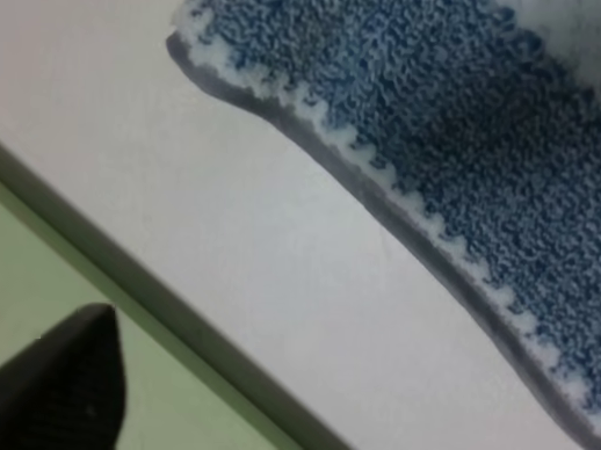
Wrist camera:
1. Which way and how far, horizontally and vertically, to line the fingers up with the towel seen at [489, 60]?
Right 3.3 cm / up 3.4 cm
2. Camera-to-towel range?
17.5 cm
